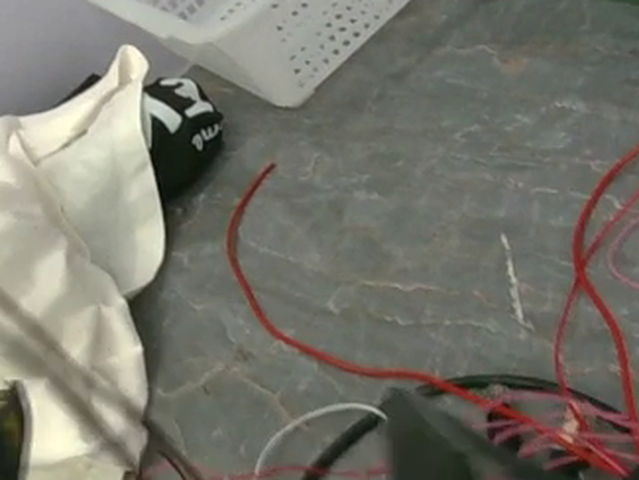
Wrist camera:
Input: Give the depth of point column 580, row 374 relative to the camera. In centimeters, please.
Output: 36.8 cm
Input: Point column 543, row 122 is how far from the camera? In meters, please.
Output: 0.473 m
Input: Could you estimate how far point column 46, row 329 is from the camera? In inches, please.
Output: 16.9 in
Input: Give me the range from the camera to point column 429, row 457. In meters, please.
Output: 0.123 m
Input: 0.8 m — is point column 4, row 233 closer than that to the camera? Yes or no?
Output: yes
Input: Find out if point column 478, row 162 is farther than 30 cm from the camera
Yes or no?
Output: yes
